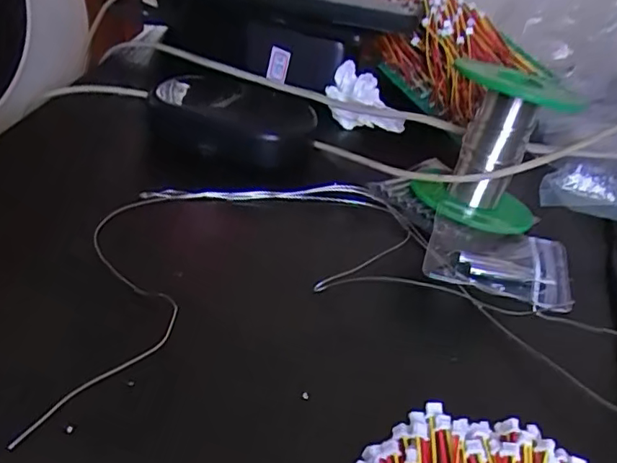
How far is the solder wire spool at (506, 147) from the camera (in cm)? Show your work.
Edges: (523, 72), (466, 226)
True size ≈ 8.5 cm
Size in the image = √((523 - 466)² + (226 - 72)²) = 164 px
Focal length ≈ 570 px
Distance from the camera = focal length · true size / size in the image = 570 · 8.5 / 164 = 29.5 cm
